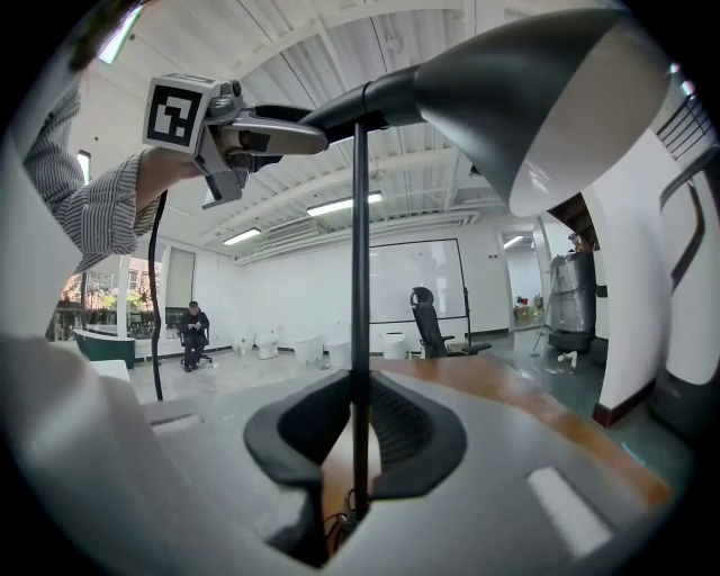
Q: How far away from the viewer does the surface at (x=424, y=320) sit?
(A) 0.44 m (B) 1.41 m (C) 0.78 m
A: (B)
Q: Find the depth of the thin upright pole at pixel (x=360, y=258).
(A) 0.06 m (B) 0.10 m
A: (B)
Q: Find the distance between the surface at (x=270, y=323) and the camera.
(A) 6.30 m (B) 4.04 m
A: (B)
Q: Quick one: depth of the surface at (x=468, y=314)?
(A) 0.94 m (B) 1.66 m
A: (B)
